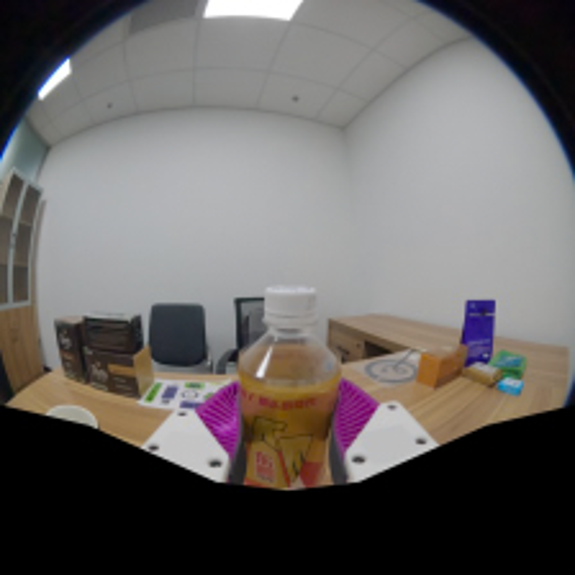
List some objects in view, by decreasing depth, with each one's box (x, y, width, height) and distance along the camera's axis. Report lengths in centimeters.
black office chair: [216, 298, 51, 77]; 132.2 cm
black office chair: [149, 303, 64, 69]; 124.7 cm
wooden cabinet: [329, 316, 74, 46]; 119.8 cm
orange box: [416, 344, 51, 44]; 39.0 cm
printed paper sheet: [139, 380, 92, 31]; 38.6 cm
black and brown box: [85, 347, 69, 51]; 33.4 cm

